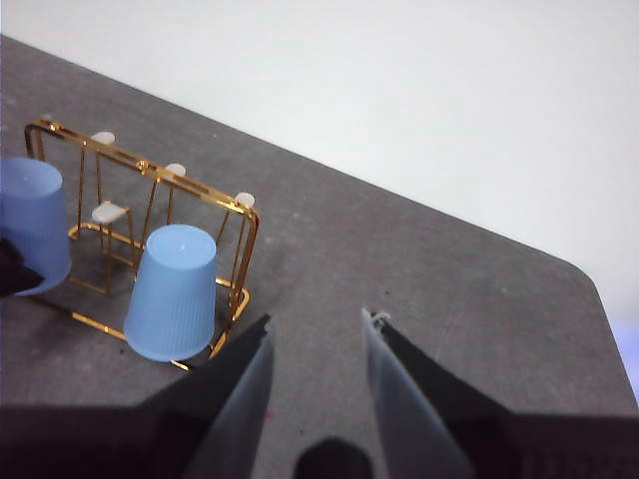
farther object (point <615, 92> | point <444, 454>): point <615, 92>
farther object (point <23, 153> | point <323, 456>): point <23, 153>
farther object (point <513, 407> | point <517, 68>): point <517, 68>
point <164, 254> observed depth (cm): 35.9
